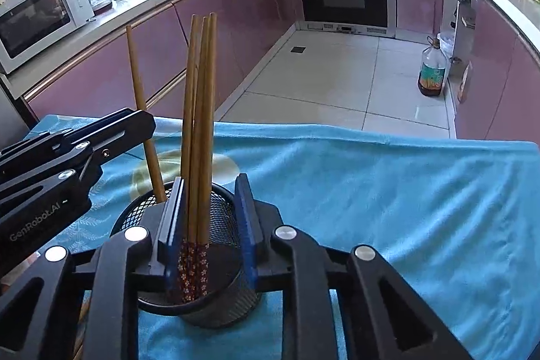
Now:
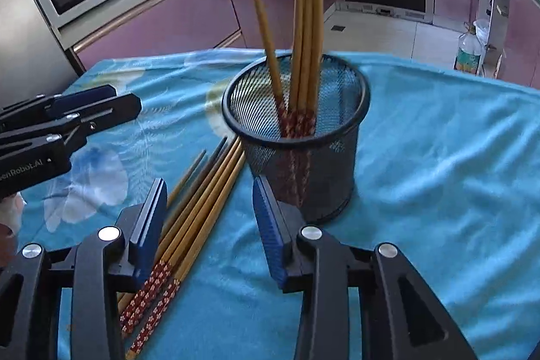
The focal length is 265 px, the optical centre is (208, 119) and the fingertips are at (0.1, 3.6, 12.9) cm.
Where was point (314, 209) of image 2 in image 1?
[210, 321]
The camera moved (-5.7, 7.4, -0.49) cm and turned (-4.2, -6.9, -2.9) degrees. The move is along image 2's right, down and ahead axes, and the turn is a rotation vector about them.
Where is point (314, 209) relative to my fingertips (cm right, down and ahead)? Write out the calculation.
Same point in image 1: (210, 321)
Lens distortion: too large to triangulate
Estimated depth ≈ 16.9 cm
Right of the camera ≈ 7.6 cm
Down from the camera ≈ 6.4 cm
Offset = (right, down, depth) - fingertips = (7.6, 6.4, 16.9) - (0.1, 3.6, 12.9) = (7.5, 2.8, 4.0) cm
Between the fingers? no
